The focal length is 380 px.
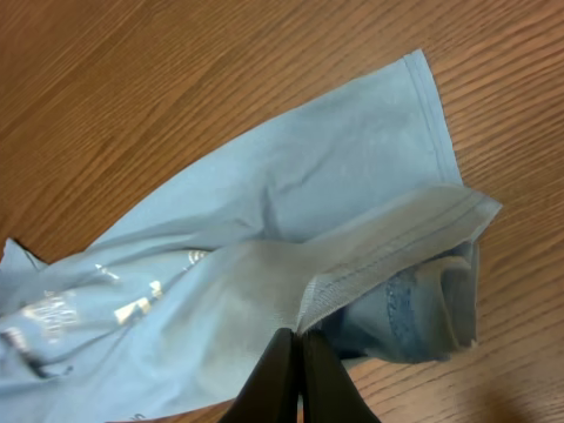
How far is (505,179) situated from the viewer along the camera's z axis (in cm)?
29.8

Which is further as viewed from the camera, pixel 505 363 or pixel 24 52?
pixel 24 52

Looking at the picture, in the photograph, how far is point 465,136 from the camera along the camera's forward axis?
1.005 feet

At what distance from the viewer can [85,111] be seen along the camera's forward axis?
1.438 ft

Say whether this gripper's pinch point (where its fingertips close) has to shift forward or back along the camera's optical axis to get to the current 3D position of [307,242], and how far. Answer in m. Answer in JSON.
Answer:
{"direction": "forward", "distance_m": 0.262}

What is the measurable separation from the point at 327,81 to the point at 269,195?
11.7 centimetres

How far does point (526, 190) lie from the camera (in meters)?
0.293

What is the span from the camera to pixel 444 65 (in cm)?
31.0

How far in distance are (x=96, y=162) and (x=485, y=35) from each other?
40.7 centimetres

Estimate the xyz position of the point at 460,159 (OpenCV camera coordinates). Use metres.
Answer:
(0.148, -0.043, 0.309)

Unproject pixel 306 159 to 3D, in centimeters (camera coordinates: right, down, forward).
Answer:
(2.2, -4.7, 34.3)

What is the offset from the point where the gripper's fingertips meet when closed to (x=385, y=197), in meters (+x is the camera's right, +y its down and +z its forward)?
(0.088, -0.046, 0.236)

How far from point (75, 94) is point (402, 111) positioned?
36.2 centimetres

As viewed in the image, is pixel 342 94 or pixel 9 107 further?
pixel 9 107

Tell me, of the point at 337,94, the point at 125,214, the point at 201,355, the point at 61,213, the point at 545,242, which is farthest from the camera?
the point at 61,213

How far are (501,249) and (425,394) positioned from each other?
141mm

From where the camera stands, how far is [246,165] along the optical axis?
0.366m

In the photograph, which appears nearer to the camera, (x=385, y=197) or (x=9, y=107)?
(x=385, y=197)

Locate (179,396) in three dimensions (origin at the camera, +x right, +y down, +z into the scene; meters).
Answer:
(-0.106, 0.192, 0.400)

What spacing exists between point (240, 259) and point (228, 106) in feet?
0.493

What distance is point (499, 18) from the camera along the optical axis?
0.965ft

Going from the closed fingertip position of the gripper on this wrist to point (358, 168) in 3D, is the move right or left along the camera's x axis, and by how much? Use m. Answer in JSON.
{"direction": "right", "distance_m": 0.064}

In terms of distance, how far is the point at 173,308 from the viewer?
39.5cm

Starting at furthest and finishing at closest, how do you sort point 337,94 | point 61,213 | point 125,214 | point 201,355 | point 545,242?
point 61,213, point 125,214, point 201,355, point 337,94, point 545,242

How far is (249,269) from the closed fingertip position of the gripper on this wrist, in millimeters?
268

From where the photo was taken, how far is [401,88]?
32.1 cm

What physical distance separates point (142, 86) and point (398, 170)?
0.923 feet
